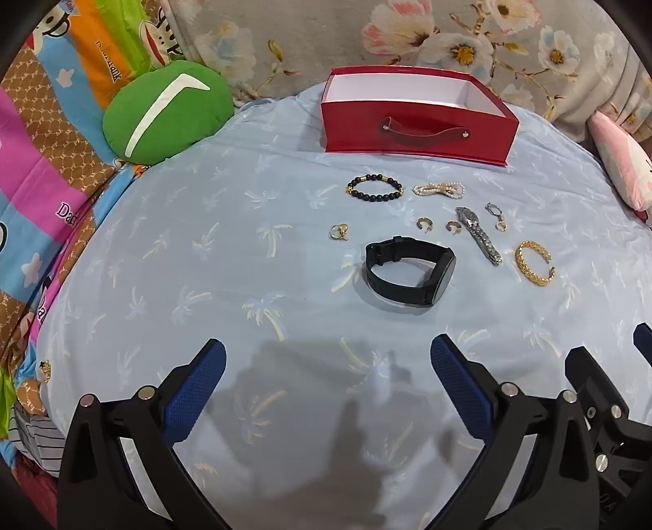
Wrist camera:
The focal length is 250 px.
camera to the pale blue palm-print sheet at x=204, y=265 distance pls
A. 10.3 inches
B. 4.8 inches
Answer: A
I'd like the distance from the camera to the surface at x=294, y=477.
A. 5.2 inches
B. 3.0 inches
Answer: A
How far is the black wristwatch at x=410, y=269 located from the pale blue palm-print sheet at x=204, y=265?
A. 8.7 inches
B. 4.3 inches
Answer: A
What's the depth to the black wristwatch at x=410, y=269?
A. 4.5 inches
B. 9.1 inches
Answer: B
What depth does the camera see the green cushion at x=163, y=114 at?
A. 5.3 inches
B. 16.9 inches
C. 9.5 inches
D. 3.0 inches
Answer: B
The surface at x=465, y=194 is how far from the green cushion at x=163, y=114?
A. 53.7 inches
B. 25.7 inches
C. 12.3 inches
D. 5.9 inches
Answer: B
What is the depth value of the surface at x=386, y=350?
A. 67.5 inches
B. 15.4 inches
C. 32.2 inches
D. 7.4 inches
Answer: D
I want to know how far the surface at x=236, y=389 is from the camera.
A. 7.0 inches
B. 4.7 inches
Answer: A
